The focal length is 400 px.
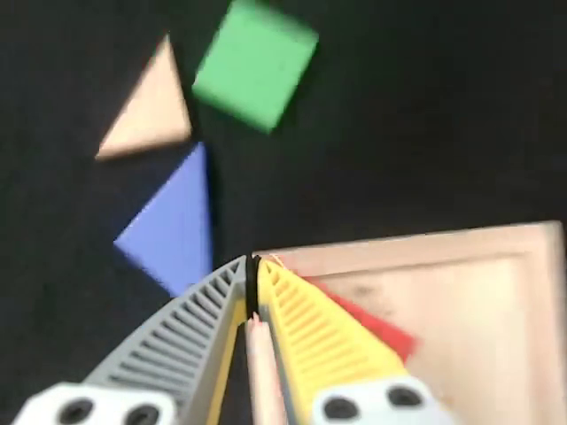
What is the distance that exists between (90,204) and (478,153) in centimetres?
15.7

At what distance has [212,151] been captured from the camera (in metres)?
0.162

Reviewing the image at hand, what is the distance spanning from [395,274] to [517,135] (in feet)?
0.254

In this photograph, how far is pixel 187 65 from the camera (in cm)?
16.3

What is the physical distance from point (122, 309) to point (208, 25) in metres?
0.118

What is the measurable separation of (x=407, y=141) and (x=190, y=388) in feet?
0.421

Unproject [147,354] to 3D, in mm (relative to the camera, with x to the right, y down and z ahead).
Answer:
(-27, 31, 85)

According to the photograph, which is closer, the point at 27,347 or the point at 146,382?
the point at 146,382

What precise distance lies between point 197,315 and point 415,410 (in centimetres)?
5.3

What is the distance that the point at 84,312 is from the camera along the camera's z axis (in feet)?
0.512

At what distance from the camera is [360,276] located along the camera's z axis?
16.0cm

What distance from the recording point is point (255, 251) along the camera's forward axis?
0.525 feet

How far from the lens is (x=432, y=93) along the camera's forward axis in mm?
166

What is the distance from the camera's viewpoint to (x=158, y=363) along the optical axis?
0.084 meters

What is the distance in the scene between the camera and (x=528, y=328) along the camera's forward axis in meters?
0.161

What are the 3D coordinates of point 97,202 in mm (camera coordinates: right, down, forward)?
(-69, -2, 159)

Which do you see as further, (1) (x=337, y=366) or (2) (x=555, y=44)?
(2) (x=555, y=44)

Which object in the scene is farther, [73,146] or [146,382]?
[73,146]

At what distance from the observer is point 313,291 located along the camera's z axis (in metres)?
0.112

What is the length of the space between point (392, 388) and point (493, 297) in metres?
0.108

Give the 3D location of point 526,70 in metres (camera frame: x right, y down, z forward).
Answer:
(0.105, -0.057, 0.168)
